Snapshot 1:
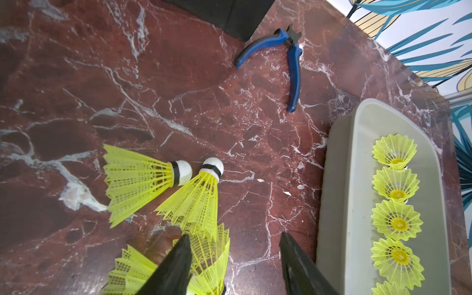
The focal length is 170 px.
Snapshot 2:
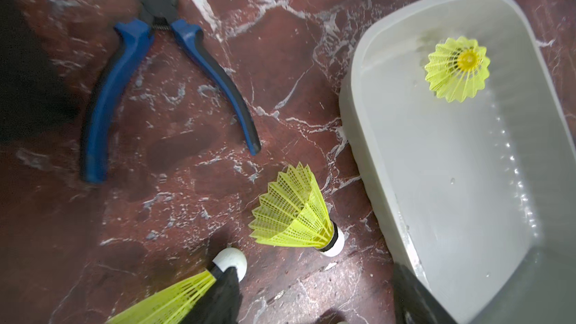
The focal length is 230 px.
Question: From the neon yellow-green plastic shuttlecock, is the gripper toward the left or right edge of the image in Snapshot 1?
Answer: left

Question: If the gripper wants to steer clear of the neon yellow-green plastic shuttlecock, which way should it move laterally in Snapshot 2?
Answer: left

